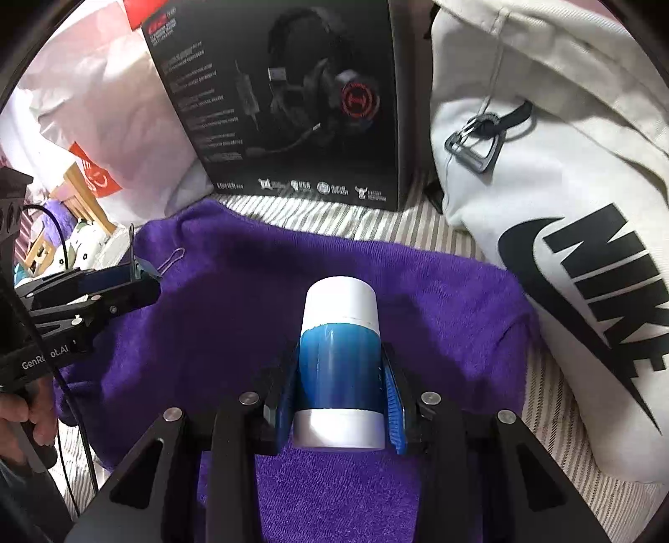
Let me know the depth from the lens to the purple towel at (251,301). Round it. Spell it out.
Seven inches

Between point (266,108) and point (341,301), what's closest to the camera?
Point (341,301)

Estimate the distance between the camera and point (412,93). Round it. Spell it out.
Five inches

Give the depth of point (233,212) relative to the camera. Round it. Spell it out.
Eight inches

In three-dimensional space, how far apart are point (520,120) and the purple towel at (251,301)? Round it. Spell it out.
Eight inches

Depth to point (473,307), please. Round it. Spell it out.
Five inches

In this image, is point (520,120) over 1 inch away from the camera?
Yes

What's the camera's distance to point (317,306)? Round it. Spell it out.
Four inches

